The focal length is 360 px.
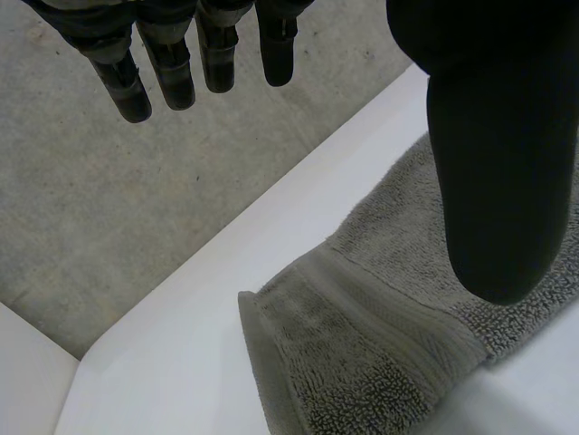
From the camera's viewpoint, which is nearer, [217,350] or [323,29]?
[217,350]

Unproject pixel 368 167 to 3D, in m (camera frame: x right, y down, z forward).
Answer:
(0.103, -0.070, 0.465)

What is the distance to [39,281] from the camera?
571 millimetres

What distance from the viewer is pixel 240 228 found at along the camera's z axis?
1.972 ft

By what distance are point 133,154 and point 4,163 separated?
0.18 metres

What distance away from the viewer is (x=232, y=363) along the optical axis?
31.2 centimetres

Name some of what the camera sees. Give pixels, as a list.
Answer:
- towel [363,362]

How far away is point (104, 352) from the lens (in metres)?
0.54

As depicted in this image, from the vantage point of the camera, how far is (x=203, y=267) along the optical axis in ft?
1.84

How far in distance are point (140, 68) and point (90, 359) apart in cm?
47.4

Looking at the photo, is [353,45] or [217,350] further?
[353,45]

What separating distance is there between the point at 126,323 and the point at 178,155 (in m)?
0.29

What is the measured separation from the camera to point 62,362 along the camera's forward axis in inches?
21.77

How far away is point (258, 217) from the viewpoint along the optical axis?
586 millimetres

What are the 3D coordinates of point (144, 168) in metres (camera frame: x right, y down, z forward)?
(-0.247, -0.089, 0.599)

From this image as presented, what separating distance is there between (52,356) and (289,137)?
0.54 m

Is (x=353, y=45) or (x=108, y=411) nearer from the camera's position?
(x=108, y=411)

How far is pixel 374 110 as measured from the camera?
2.146ft
